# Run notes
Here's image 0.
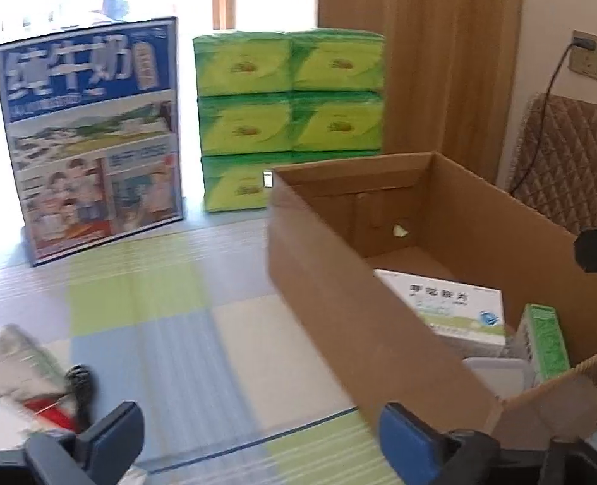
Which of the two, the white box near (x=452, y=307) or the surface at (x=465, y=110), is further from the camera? the surface at (x=465, y=110)
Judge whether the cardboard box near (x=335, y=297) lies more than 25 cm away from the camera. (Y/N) Y
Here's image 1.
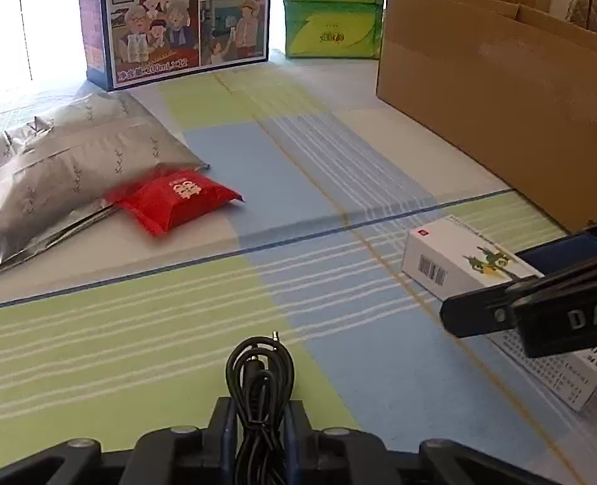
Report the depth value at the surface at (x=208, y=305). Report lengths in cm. approx. 22.5 cm
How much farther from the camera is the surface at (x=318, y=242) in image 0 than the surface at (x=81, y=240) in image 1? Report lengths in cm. 11.8 cm
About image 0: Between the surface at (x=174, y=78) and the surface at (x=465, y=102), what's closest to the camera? the surface at (x=174, y=78)
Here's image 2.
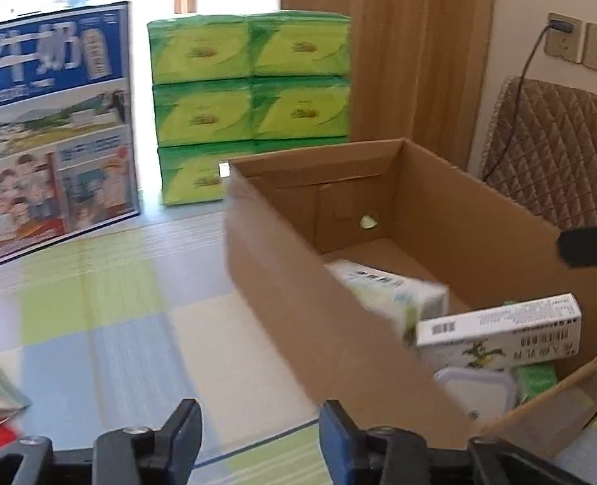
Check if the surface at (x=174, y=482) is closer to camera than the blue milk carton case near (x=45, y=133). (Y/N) Y
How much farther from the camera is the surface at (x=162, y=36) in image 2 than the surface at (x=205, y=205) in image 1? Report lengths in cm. 23.6 cm
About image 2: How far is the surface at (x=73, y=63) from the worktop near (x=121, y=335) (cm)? approx. 30.1 cm
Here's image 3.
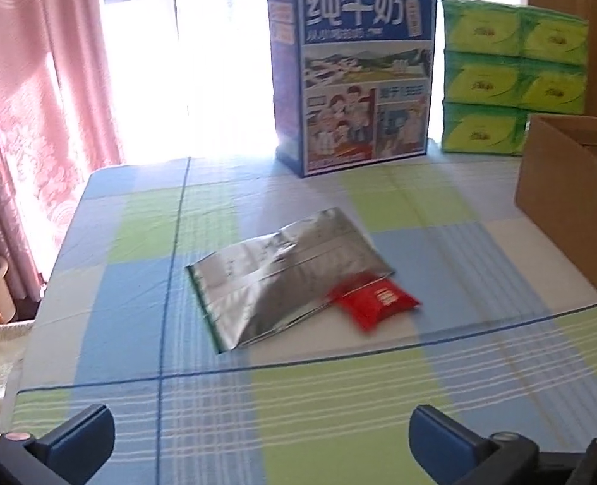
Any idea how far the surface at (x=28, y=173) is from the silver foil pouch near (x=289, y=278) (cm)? approx. 139.2 cm
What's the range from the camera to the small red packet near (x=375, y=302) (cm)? approx. 39.9 cm
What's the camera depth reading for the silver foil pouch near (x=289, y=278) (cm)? approx. 39.6 cm
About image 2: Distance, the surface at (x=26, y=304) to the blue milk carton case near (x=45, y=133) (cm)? approx. 19.0 cm
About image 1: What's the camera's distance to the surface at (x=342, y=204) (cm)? approx. 31.1 cm
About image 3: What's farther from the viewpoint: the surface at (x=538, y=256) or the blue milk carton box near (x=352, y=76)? the blue milk carton box near (x=352, y=76)
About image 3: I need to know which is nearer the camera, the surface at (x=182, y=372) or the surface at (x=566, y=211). the surface at (x=182, y=372)
